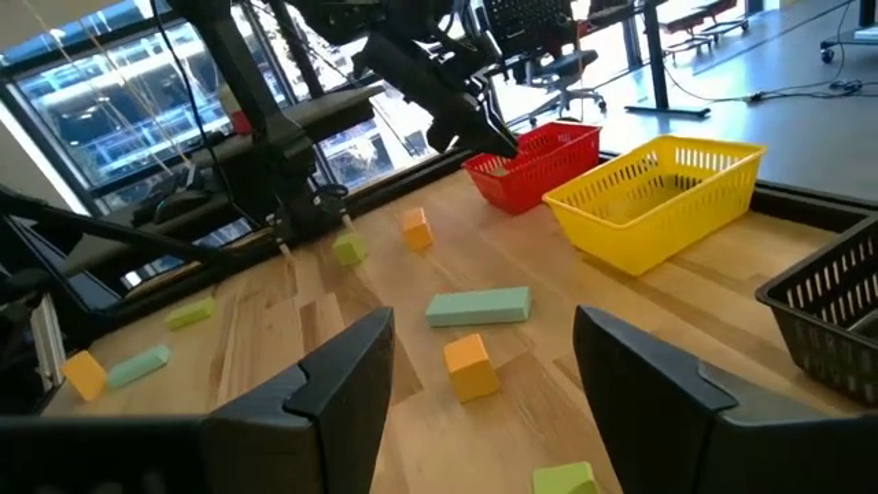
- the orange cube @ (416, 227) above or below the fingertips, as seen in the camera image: Above
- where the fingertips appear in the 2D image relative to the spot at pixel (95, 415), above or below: Above
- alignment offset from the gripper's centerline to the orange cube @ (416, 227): Left 4.9 centimetres, then down 10.8 centimetres
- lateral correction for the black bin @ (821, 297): Right
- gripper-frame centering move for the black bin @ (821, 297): Right 19.9 centimetres, then down 5.7 centimetres
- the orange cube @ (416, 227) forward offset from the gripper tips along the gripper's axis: 41.5 centimetres
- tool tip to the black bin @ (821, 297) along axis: 12.7 centimetres
